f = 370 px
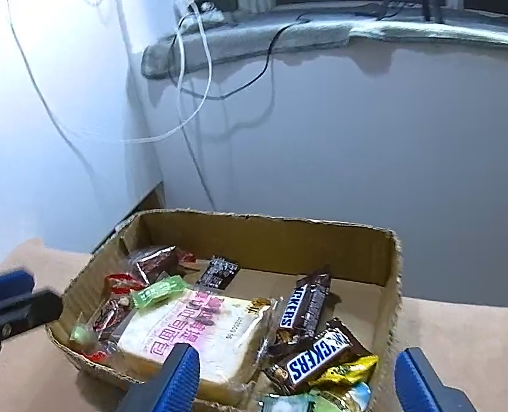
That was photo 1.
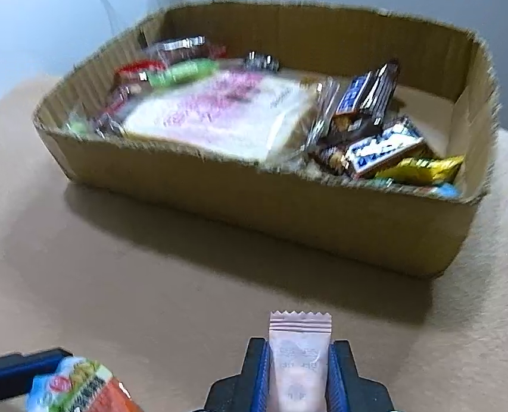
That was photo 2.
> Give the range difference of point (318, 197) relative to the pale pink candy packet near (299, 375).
by 2.4 cm
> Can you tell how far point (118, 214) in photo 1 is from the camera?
Close to 75.2 cm.
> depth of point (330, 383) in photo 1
Somewhere near 21.8 cm.
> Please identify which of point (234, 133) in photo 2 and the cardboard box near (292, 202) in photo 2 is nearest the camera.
It looks like the cardboard box near (292, 202) in photo 2 is nearer.
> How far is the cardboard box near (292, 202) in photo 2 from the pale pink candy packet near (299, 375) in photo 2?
6.7 cm
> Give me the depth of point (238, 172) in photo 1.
Point (238, 172) in photo 1 sits about 78.3 cm away.
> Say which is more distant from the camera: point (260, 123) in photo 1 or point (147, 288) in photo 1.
Point (260, 123) in photo 1 is further away.
